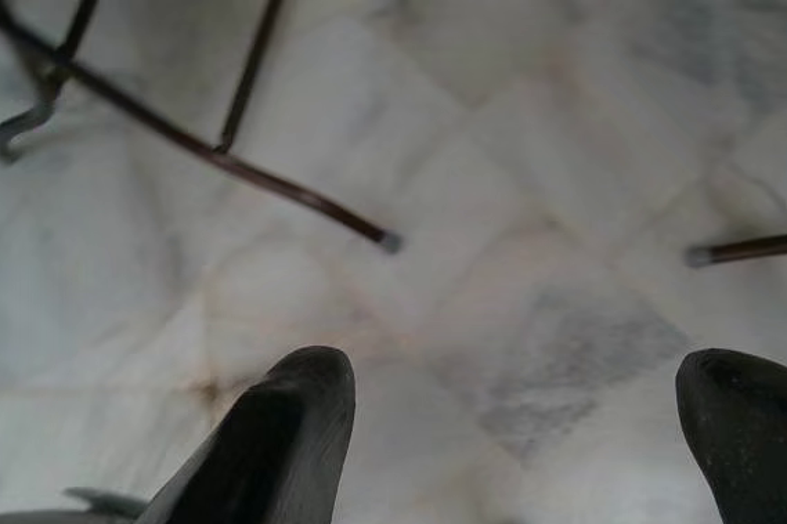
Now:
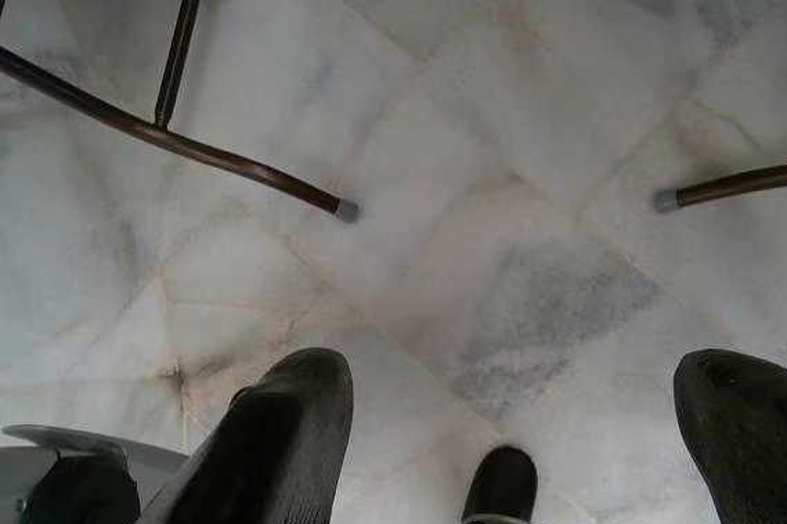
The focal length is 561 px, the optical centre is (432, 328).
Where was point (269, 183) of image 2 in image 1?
[316, 209]
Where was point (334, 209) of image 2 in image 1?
[377, 239]
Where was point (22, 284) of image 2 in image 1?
[69, 288]
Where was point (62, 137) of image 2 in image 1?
[121, 152]
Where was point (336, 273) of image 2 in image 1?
[375, 301]
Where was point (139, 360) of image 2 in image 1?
[174, 370]
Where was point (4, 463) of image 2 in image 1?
moved
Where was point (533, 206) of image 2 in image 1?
[569, 252]
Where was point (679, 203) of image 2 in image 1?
[713, 260]
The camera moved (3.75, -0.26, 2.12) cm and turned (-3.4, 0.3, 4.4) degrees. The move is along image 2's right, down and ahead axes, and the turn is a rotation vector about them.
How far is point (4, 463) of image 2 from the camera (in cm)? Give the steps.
Same point in image 1: it moved, so can't triangulate
Depth by eye ≈ 32.0 cm
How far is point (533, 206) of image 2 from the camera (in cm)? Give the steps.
Same point in image 1: (569, 252)
Lens distortion: small
Without the rotation = (569, 252) rotated by (3.4, -0.3, -4.4) degrees = (560, 208)
Parallax in x = 560 − 533 = 27 px
Pixels from centre = 560 − 432 = 128 px
Depth = (focal length × move right − pixels from centre × move ahead) ÷ parallax = (561 × 3.75 − 128 × 2.12) ÷ 27 = (2103.75 − 271.36) ÷ 27 = 1832.39 ÷ 27 = 67.9 cm
